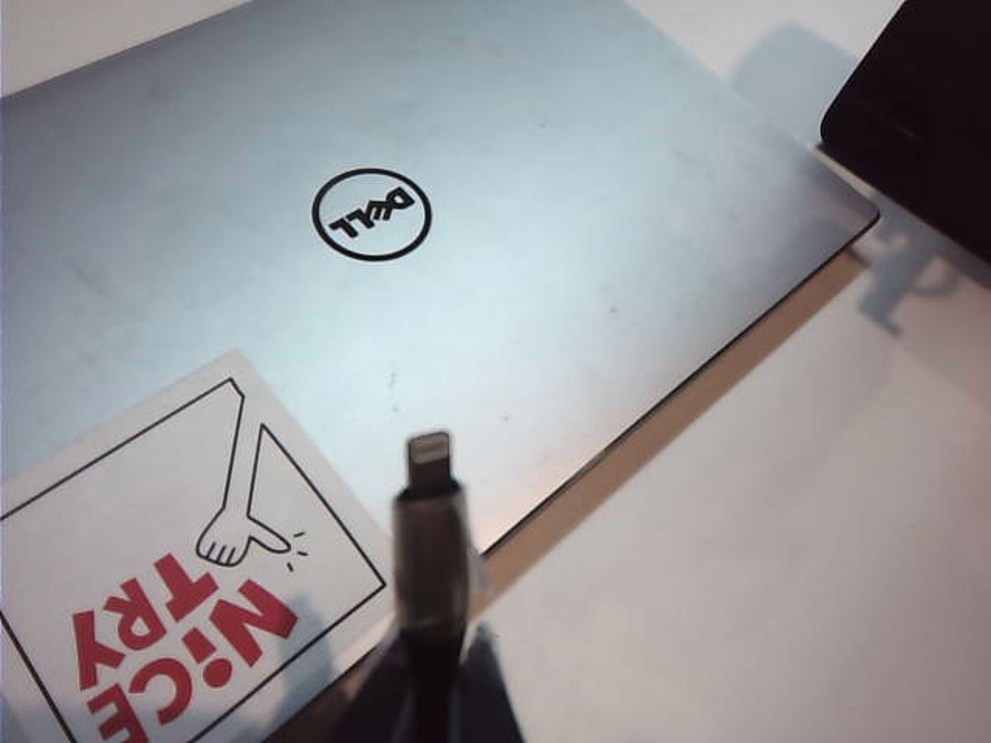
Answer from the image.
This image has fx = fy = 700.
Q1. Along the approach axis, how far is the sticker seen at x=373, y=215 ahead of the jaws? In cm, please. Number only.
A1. 17.4

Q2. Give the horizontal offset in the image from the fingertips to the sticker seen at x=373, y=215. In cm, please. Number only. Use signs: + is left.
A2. +3.9

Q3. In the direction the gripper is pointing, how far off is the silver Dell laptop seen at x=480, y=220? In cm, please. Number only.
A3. 17.8

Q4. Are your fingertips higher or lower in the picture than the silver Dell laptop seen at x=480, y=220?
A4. lower

